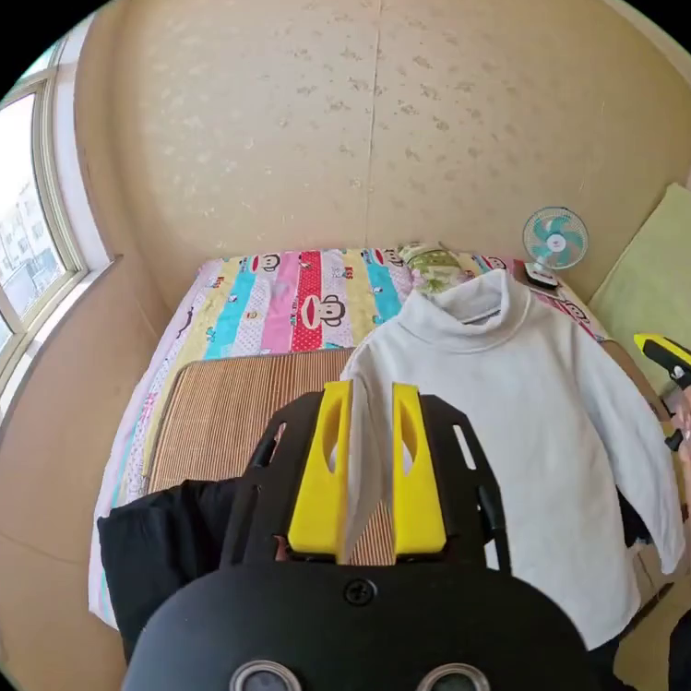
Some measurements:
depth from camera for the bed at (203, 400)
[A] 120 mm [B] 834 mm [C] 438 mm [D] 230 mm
B
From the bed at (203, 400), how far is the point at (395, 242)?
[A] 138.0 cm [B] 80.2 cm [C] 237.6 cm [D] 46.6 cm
A
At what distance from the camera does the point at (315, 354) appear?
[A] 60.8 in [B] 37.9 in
B
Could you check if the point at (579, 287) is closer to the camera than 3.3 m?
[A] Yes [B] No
A
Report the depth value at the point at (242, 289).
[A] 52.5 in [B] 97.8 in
A
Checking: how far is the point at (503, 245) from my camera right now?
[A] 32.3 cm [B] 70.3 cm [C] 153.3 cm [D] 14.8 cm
C
